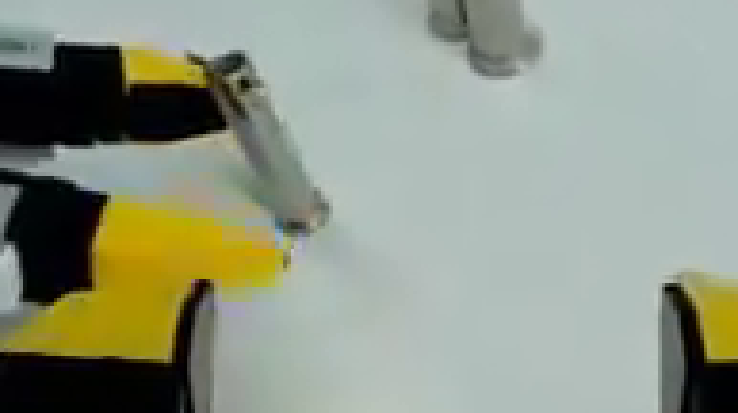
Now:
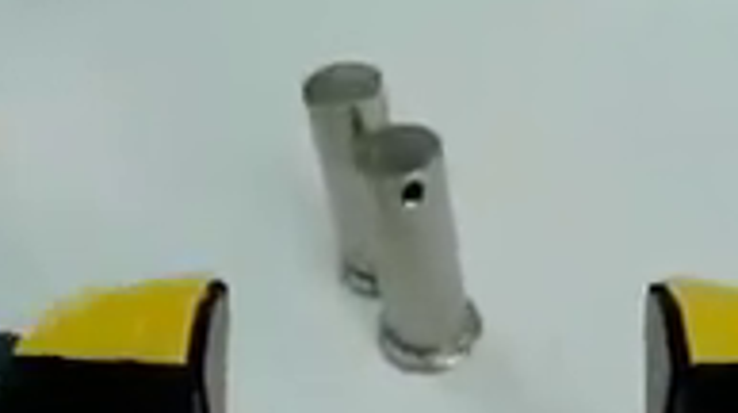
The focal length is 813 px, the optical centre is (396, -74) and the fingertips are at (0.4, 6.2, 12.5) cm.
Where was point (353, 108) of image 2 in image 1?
out of view
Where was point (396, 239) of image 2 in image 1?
out of view
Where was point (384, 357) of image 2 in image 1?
[468, 67]
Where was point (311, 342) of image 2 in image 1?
[405, 83]
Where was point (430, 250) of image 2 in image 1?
out of view
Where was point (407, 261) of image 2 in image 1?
out of view
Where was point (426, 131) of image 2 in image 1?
out of view
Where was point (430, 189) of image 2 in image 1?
out of view
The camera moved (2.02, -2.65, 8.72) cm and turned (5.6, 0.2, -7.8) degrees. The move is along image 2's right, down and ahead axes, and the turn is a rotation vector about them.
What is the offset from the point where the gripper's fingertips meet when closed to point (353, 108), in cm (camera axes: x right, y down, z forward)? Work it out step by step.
In image 1: out of view, so can't triangulate
Estimated depth ≈ 18.4 cm
Right of the camera = (x - centre x) · depth / focal length = (353 - 396) · 18.4 / 813 = -1.0 cm
Down from the camera = (y - centre y) · depth / focal length = (108 - (-74)) · 18.4 / 813 = 4.1 cm
Offset = (right, down, depth) - fingertips = (-1.0, 4.1, 18.4) - (0.4, 6.2, 12.5) = (-1.4, -2.1, 5.9) cm
If I closed now, would that point be between the fingertips? no
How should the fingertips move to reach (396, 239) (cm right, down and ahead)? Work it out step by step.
In image 1: out of view, so can't triangulate
Estimated depth ≈ 16.3 cm
Right of the camera ≈ 0.0 cm
Down from the camera ≈ 6.6 cm
Offset = (right, down, depth) - fingertips = (0.0, 6.6, 16.3) - (0.4, 6.2, 12.5) = (-0.4, 0.4, 3.8) cm
If I closed now, would that point be between the fingertips? no
